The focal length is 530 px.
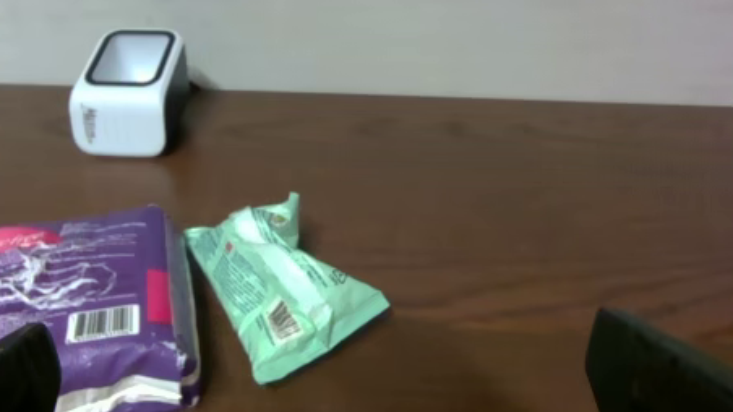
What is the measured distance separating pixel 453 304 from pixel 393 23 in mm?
337

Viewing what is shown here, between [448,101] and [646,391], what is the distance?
53.4 cm

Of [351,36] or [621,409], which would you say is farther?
[351,36]

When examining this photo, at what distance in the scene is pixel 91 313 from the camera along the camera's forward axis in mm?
238

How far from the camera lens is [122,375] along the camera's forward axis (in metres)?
0.23

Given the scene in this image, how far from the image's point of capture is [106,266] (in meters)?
0.26

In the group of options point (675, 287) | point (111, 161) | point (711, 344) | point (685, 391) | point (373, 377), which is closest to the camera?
point (685, 391)

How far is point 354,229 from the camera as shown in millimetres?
397

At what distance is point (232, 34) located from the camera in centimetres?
56.3

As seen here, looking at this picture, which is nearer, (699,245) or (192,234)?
(192,234)

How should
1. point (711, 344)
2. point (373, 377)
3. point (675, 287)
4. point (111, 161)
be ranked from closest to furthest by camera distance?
point (373, 377) → point (711, 344) → point (675, 287) → point (111, 161)

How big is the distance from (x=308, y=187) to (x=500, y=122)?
0.755 ft

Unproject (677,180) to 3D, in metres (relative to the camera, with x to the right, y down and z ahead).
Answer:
(0.264, -0.023, 0.476)

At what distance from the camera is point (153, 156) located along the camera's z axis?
467 millimetres

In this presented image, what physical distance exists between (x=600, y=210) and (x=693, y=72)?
270mm

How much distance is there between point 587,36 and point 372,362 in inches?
17.41

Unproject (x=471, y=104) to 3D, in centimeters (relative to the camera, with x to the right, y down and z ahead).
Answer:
(11.4, -11.3, 59.3)

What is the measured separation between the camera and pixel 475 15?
55.4cm

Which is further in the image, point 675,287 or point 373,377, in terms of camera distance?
point 675,287

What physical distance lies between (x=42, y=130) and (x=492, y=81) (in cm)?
48.2

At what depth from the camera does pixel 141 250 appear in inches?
10.92

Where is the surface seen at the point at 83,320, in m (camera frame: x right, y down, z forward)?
(-0.132, 0.053, 0.235)

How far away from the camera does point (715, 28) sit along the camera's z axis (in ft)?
1.85
